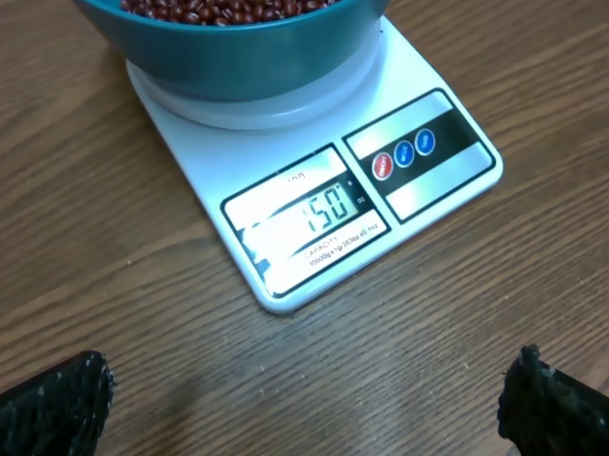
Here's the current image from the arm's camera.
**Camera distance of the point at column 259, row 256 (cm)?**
The depth is 19.9 centimeters.

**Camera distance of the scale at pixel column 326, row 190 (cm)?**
The depth is 21.1 centimeters.

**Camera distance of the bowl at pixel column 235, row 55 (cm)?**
The depth is 15.5 centimeters.

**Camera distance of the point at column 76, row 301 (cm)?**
The depth is 20.8 centimeters.

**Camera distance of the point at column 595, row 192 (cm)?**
The depth is 23.4 centimeters.

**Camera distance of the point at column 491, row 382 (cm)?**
The depth is 19.6 centimeters.

